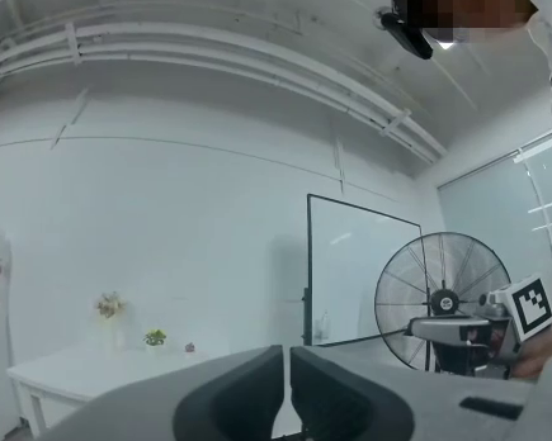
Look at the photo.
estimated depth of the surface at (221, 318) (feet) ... 3.4
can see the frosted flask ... Nope
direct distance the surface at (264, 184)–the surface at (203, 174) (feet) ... 1.5
